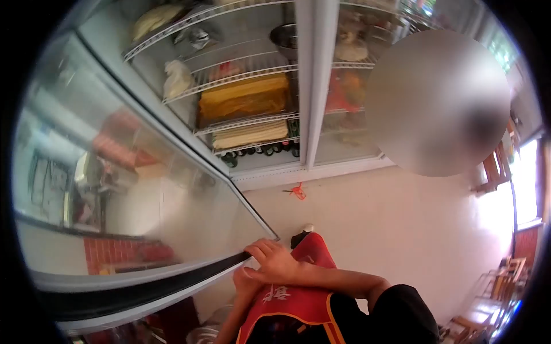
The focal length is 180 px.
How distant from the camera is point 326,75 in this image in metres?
0.446

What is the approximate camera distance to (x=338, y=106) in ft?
2.346

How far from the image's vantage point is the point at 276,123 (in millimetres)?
915

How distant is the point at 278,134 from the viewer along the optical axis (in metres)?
0.920

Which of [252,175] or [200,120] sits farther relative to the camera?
[252,175]

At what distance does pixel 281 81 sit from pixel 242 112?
249 millimetres

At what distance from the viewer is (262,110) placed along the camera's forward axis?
2.442 ft

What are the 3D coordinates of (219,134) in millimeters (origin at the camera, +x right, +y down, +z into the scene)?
(-330, -237, 894)

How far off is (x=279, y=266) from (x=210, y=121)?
71.2 centimetres

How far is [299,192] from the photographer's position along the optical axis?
1510 millimetres

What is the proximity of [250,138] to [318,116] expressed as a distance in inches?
16.93

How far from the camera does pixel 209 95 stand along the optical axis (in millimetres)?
776

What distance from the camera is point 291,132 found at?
102.8 cm

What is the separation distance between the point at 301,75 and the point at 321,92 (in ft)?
0.291

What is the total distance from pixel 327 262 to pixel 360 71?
0.857m

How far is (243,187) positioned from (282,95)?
30.32 inches

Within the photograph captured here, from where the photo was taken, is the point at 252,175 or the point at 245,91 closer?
the point at 245,91

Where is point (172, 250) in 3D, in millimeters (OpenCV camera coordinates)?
(-1106, 742, 1426)

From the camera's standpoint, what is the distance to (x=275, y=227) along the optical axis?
1595 mm

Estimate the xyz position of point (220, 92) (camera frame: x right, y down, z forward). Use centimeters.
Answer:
(-30.8, -43.1, 78.0)
